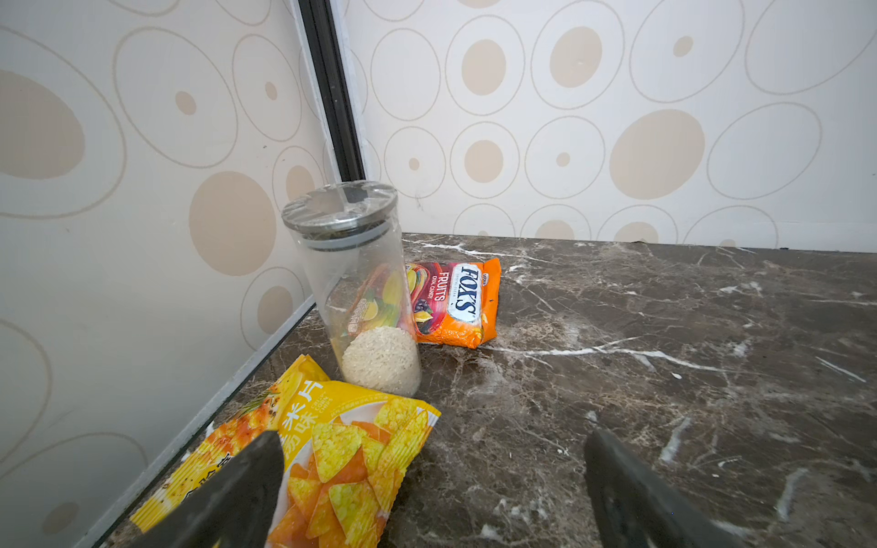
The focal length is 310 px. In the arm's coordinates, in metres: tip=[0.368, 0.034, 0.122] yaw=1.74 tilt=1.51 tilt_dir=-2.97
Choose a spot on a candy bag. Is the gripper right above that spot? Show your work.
Candy bag: at (451, 304)
Going straight down, the gripper lands: below the picture
Error right in the picture ≈ 0.008 m
Error up in the picture ≈ 0.185 m
Picture right, in the arm's axes = (cos(yaw), sin(yaw)) = (cos(1.74), sin(1.74)) = (-0.168, 0.986)
Picture up, in the arm's axes = (-sin(yaw), cos(yaw)) = (-0.986, -0.168)
Move = error right × picture right + error up × picture up = 0.008 × (-0.168, 0.986) + 0.185 × (-0.986, -0.168) = (-0.184, -0.023) m
New position = tip + move = (0.368, 0.034) + (-0.184, -0.023) = (0.184, 0.011) m
Distance to move = √((-0.184)² + (-0.023)²) = 0.185 m
Lined up (within 0.02 m)? 0.185 ≥ 0.02, so no
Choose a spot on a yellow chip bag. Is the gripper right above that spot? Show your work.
Yellow chip bag: at (341, 456)
Going straight down, the gripper lands: below the picture
Error right in the picture ≈ -0.062 m
Error up in the picture ≈ 0.047 m
Picture right, in the arm's axes = (cos(yaw), sin(yaw)) = (cos(1.74), sin(1.74)) = (-0.168, 0.986)
Picture up, in the arm's axes = (-sin(yaw), cos(yaw)) = (-0.986, -0.168)
Move = error right × picture right + error up × picture up = -0.062 × (-0.168, 0.986) + 0.047 × (-0.986, -0.168) = (-0.036, -0.069) m
New position = tip + move = (0.368, 0.034) + (-0.036, -0.069) = (0.332, -0.035) m
Distance to move = √((-0.036)² + (-0.069)²) = 0.078 m
Lined up (within 0.02 m)? 0.078 ≥ 0.02, so no
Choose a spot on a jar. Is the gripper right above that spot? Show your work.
Jar: at (360, 293)
Going straight down, the gripper lands: below the picture
Error right in the picture ≈ -0.047 m
Error up in the picture ≈ 0.102 m
Picture right, in the arm's axes = (cos(yaw), sin(yaw)) = (cos(1.74), sin(1.74)) = (-0.168, 0.986)
Picture up, in the arm's axes = (-sin(yaw), cos(yaw)) = (-0.986, -0.168)
Move = error right × picture right + error up × picture up = -0.047 × (-0.168, 0.986) + 0.102 × (-0.986, -0.168) = (-0.093, -0.063) m
New position = tip + move = (0.368, 0.034) + (-0.093, -0.063) = (0.275, -0.029) m
Distance to move = √((-0.093)² + (-0.063)²) = 0.112 m
Lined up (within 0.02 m)? 0.112 ≥ 0.02, so no
